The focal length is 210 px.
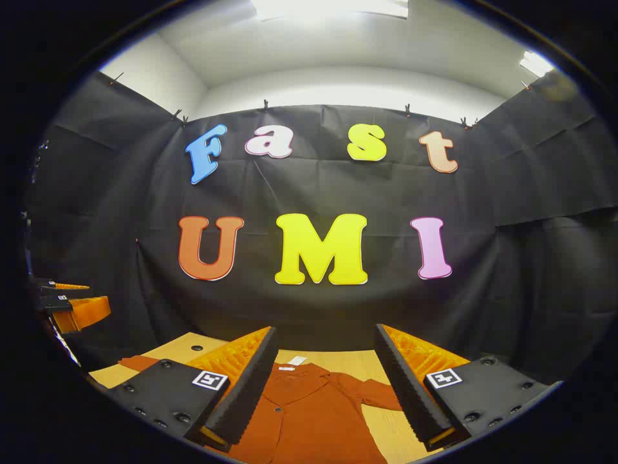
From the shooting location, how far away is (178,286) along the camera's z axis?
744 millimetres

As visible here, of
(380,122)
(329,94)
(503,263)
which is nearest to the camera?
(503,263)

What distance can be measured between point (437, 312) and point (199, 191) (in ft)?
4.037

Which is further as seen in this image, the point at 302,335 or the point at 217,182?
the point at 217,182

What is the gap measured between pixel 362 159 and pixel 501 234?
2.721ft

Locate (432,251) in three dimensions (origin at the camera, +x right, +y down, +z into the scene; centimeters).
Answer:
(52.2, 8.9, 75.4)

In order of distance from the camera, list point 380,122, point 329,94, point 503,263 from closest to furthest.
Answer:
point 503,263 < point 380,122 < point 329,94

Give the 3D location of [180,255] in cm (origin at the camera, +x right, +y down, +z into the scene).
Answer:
(-56.3, 11.0, 76.7)

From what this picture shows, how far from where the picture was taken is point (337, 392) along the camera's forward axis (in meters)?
0.413

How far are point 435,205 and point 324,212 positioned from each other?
0.517 meters

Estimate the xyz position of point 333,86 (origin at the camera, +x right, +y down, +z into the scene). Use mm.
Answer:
(143, -1182, 1111)

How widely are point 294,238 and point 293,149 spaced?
1.612ft

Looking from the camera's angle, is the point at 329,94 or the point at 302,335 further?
the point at 329,94

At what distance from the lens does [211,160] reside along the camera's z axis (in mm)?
888

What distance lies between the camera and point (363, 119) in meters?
0.948

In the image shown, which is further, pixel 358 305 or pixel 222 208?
pixel 222 208

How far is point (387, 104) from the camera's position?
3.342 feet

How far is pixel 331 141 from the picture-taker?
91.8cm

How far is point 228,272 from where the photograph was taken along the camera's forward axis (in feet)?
2.585

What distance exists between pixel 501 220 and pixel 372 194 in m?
0.688

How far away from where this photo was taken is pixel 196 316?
29.49 inches

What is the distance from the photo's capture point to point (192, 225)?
80.3 cm

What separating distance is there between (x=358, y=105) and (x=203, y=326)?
1595mm
